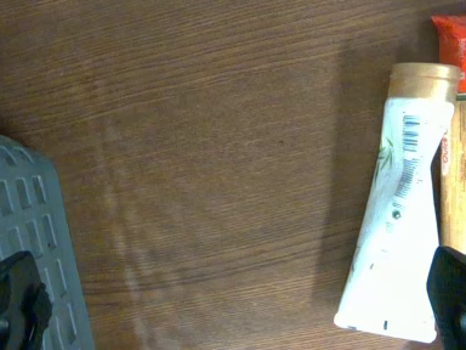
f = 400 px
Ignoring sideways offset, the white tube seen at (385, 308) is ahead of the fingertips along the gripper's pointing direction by 14.6 cm.
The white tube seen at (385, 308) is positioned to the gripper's right.
